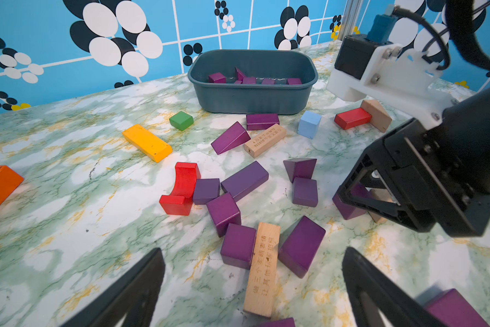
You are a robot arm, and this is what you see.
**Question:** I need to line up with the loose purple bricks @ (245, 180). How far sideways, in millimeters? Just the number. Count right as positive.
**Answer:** -5

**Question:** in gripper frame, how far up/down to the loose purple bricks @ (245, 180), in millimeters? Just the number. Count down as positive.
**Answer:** 54

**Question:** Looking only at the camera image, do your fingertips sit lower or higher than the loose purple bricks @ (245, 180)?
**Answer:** lower

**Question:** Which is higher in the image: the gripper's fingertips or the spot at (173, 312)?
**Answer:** the gripper's fingertips

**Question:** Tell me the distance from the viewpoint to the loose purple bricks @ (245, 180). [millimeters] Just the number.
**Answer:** 246

